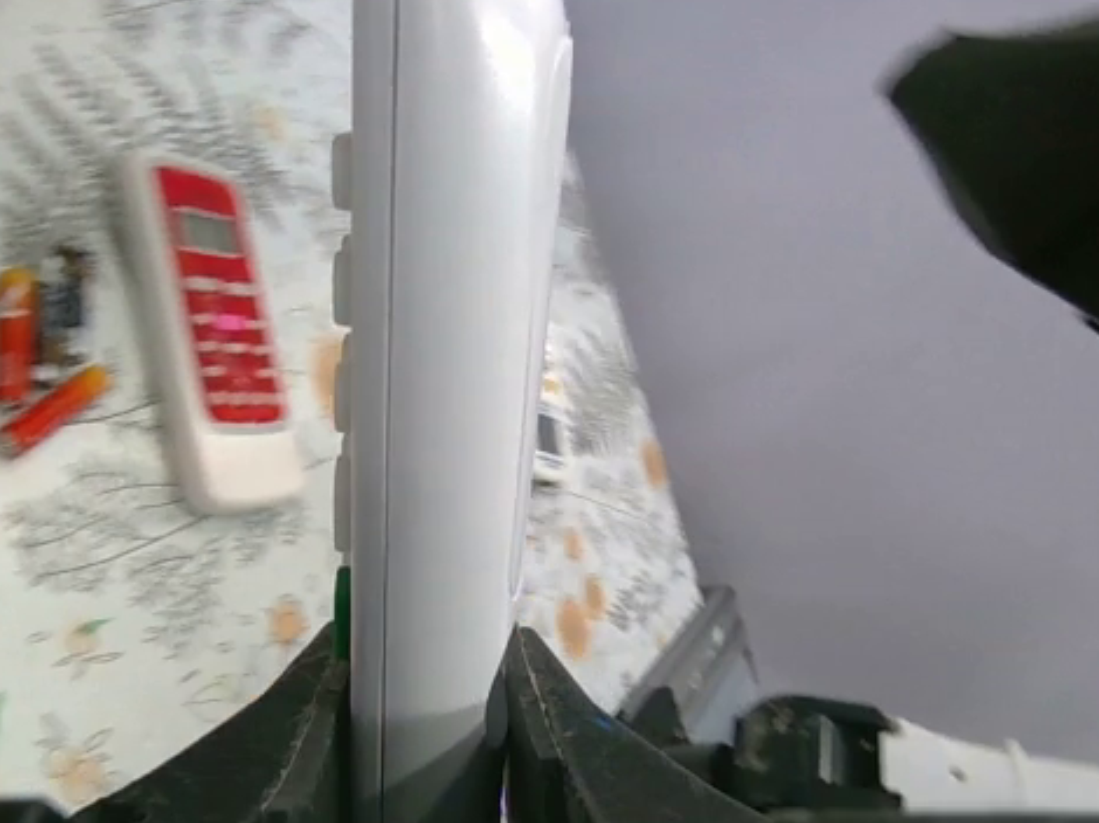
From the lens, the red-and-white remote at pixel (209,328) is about 0.328 meters away.
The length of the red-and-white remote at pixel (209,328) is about 0.130 meters.
